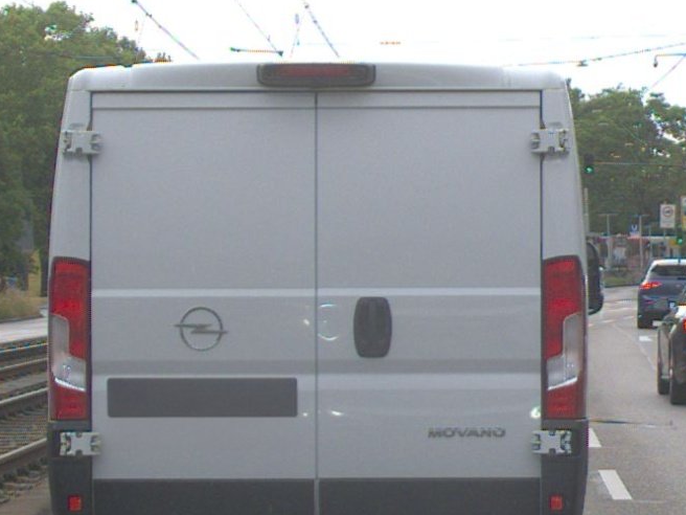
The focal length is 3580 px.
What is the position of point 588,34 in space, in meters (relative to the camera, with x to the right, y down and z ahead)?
(0.86, -0.78, 12.60)

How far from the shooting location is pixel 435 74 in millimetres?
12641

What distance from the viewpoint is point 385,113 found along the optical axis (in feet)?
41.5

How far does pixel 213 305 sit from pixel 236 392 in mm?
315

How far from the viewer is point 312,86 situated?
1263 centimetres

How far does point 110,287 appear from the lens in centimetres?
1263

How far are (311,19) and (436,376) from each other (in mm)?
1325

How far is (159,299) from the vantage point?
41.4ft

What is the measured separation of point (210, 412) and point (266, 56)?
126 cm

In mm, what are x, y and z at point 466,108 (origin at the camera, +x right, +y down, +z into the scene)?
(436, -522, 12634)

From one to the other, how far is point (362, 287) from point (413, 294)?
0.18 meters

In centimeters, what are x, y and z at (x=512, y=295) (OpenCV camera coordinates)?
(60, 13, 1259)

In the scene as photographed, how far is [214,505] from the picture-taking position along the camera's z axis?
41.8ft

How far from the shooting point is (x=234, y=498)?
497 inches

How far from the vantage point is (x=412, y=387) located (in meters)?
12.6

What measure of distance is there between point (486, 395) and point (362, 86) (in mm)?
1164

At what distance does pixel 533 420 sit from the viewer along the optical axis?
41.3ft
